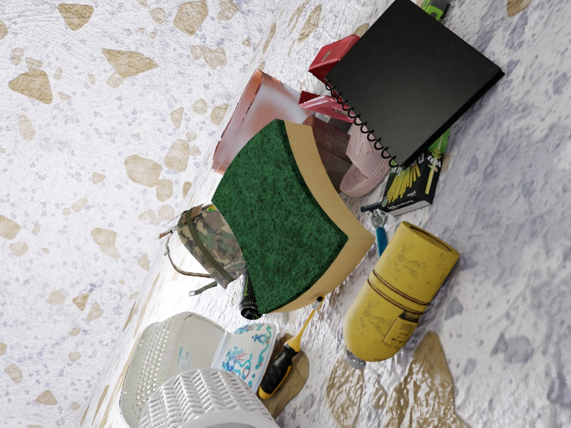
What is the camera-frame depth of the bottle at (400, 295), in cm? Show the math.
Edges: (432, 234), (351, 366)
Real span across the view ≈ 16.7 cm
Span in the image = √((432 - 351)² + (366 - 234)²) = 155 px
Focal length ≈ 550 px
Depth = focal length × real span / span in the image = 550 × 16.7 / 155 = 59.3 cm
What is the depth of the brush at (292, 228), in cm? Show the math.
Edges: (246, 143), (331, 291)
Real span across the view ≈ 25.8 cm
Span in the image = √((331 - 246)² + (291 - 143)²) = 171 px
Depth = focal length × real span / span in the image = 550 × 25.8 / 171 = 83.0 cm
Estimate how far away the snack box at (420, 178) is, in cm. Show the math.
Edges: (450, 129), (384, 212)
Real span across the view ≈ 13.9 cm
Span in the image = √((450 - 384)² + (212 - 129)²) = 106 px
Depth = focal length × real span / span in the image = 550 × 13.9 / 106 = 72.1 cm
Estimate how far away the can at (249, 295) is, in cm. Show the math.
Edges: (245, 270), (259, 318)
Real span across the view ≈ 9.8 cm
Span in the image = √((259 - 245)² + (318 - 270)²) = 50 px
Depth = focal length × real span / span in the image = 550 × 9.8 / 50 = 107.8 cm
